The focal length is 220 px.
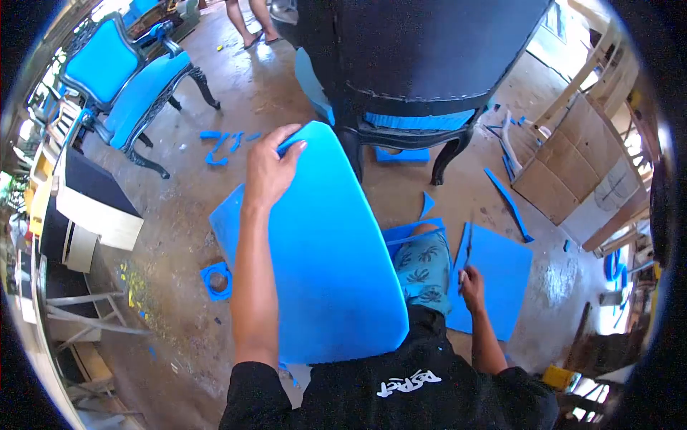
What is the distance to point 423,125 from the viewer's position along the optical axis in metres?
0.438

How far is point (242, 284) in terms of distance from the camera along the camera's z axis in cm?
29.7

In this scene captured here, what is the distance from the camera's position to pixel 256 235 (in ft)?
0.977

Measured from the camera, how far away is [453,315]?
66.1cm

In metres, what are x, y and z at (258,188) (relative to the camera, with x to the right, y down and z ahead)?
(-0.102, -0.031, 0.287)

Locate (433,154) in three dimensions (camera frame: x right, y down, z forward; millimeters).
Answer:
(428, -243, 852)

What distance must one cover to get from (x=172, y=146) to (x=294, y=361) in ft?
4.599

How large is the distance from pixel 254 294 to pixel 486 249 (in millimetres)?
824

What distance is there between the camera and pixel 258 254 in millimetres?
305

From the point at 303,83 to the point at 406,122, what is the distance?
0.250 m

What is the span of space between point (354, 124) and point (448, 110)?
0.218 m

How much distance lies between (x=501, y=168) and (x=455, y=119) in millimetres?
701

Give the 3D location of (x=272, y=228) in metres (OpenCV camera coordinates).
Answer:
(-0.129, 0.036, 0.449)

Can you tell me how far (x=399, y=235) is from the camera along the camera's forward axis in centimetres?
77.1

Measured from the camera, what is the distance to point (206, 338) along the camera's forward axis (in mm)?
757

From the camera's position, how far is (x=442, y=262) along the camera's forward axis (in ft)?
1.852

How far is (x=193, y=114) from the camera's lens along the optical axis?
3.705ft
